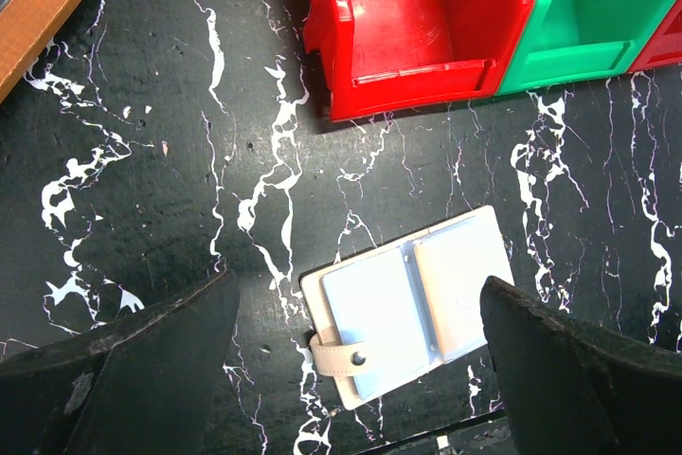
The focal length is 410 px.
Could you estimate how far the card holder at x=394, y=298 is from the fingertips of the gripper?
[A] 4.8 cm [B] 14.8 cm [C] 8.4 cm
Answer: [B] 14.8 cm
